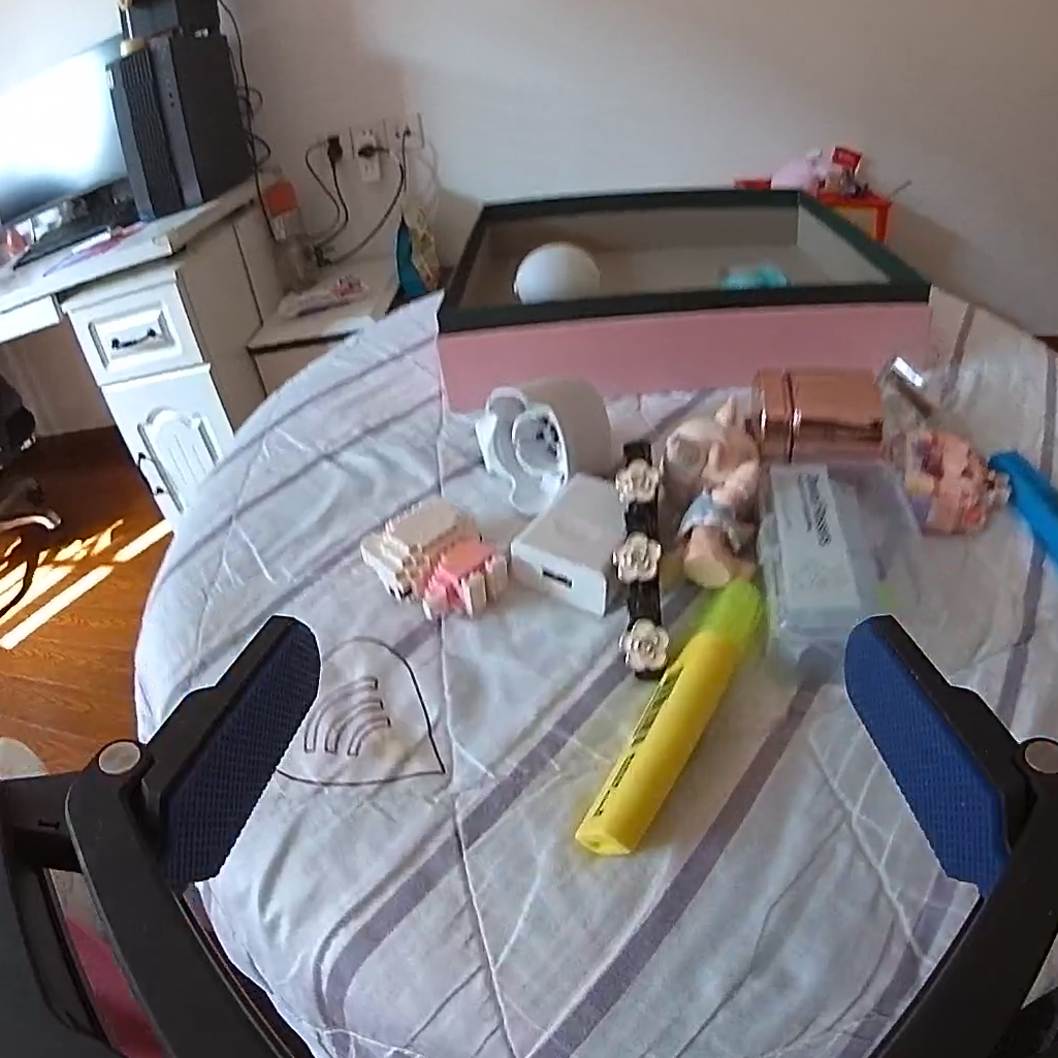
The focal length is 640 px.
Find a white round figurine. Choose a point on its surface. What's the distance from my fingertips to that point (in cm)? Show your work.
Where the fingertips would meet: at (575, 603), depth ~ 13.1 cm
White round figurine: at (553, 273), depth ~ 34.4 cm
Ahead = object depth - fingertip depth = 34.4 - 13.1 = 21.3 cm
Right of the fingertips ~ -1.2 cm
Down from the fingertips ~ -12.6 cm
Total distance = sqrt(ahead**2 + right**2 + down**2) = sqrt(21.3**2 + (-1.2)**2 + (-12.6)**2) = 24.8 cm
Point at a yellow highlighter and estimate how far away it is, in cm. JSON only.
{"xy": [685, 697], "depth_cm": 17.2}
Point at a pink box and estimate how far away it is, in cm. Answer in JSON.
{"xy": [663, 324], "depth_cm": 32.7}
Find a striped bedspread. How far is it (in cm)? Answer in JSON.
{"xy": [411, 897], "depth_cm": 13.8}
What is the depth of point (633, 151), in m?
1.388
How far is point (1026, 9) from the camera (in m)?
1.137
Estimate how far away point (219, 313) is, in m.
1.070
